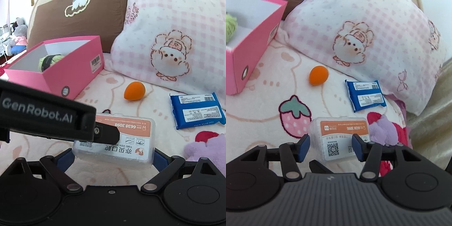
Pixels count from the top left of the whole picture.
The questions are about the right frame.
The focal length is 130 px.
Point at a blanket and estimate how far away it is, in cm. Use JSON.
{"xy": [242, 121], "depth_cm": 17.2}
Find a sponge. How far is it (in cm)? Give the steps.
Position in the image: (319, 75)
Edges: (318, 65), (318, 85)
Size in the image = 85 − 65 = 20 px
Actual size ≈ 4.3 cm
Depth = focal length × actual size / size in the image = 130 × 4.3 / 20 = 27.9 cm
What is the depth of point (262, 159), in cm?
7.2
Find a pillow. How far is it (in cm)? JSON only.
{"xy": [389, 43], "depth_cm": 32.7}
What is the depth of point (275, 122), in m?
0.204
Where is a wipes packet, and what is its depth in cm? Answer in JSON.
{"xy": [366, 94], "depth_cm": 33.5}
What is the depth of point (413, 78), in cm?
38.9
